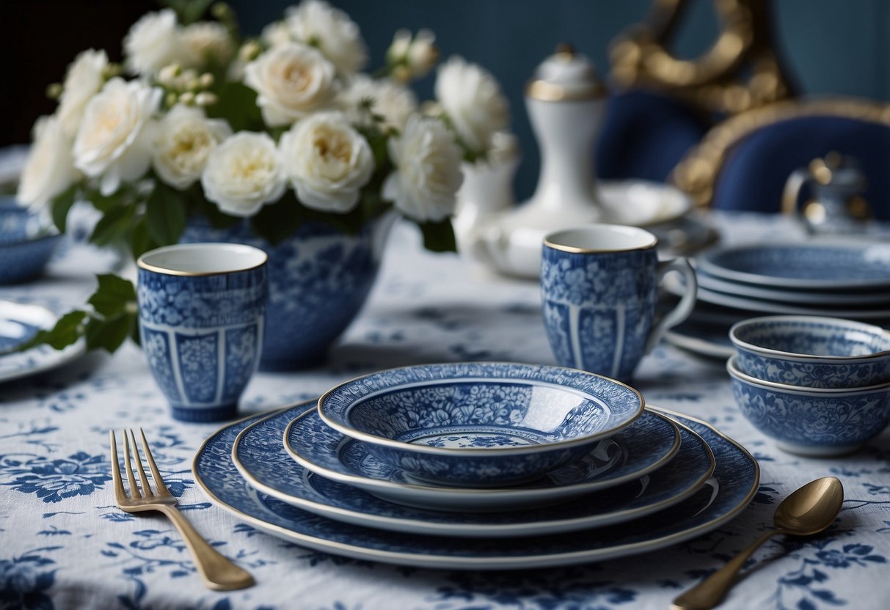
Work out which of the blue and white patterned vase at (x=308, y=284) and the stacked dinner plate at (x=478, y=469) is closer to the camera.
the stacked dinner plate

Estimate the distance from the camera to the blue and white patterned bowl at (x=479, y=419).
35.1 inches

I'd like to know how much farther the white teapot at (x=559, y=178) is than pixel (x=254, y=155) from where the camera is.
11.3 inches

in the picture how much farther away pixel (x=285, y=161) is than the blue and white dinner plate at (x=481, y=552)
9.6 inches

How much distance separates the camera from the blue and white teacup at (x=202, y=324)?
37.2 inches

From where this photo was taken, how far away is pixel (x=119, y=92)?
39.9 inches

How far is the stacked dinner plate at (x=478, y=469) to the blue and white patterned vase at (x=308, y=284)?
12.6 inches

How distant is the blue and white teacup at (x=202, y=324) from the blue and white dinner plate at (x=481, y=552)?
10.5 inches

